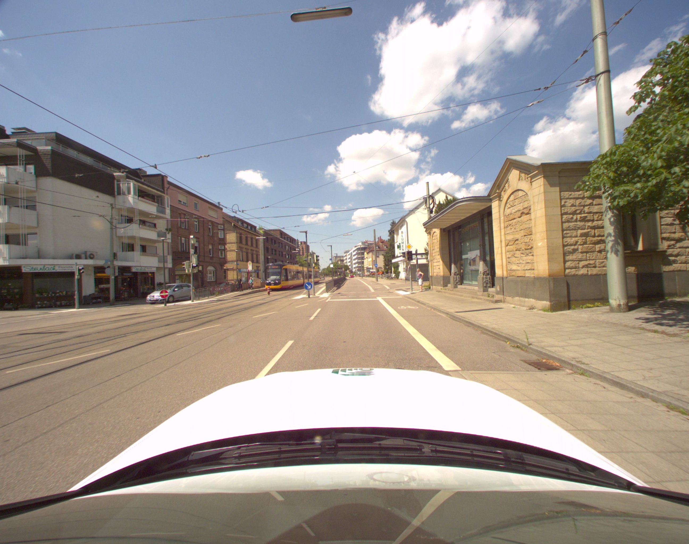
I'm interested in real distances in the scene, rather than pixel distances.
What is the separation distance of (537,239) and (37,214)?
107ft

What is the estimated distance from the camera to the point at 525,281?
8957 millimetres

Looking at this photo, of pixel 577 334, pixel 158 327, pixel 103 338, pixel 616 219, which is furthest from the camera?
pixel 158 327

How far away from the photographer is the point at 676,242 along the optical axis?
7.93 meters

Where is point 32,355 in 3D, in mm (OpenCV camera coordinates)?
(-7622, 2012, 6203)

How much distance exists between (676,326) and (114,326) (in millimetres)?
16602

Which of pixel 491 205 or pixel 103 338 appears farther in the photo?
pixel 491 205

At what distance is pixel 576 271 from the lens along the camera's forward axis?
7.94 metres

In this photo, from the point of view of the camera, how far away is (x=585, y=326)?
609 centimetres

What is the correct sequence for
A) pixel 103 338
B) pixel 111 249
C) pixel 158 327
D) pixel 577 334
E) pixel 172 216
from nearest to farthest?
pixel 577 334 < pixel 103 338 < pixel 158 327 < pixel 111 249 < pixel 172 216

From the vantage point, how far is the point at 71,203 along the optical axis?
2136 cm

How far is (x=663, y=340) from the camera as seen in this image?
4.69 metres

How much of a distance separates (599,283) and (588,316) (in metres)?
1.65

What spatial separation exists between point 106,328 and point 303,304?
316 inches

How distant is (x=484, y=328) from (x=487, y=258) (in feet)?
23.4

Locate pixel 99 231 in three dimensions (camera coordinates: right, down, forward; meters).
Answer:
(-22.93, -3.56, 23.61)

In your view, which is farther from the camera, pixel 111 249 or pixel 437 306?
pixel 111 249

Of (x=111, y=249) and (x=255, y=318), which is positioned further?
(x=111, y=249)

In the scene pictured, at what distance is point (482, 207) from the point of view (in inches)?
453

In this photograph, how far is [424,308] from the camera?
1145cm

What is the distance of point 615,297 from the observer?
7035 mm

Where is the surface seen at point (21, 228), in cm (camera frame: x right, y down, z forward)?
(-2541, -324, 1999)

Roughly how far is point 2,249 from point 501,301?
104ft
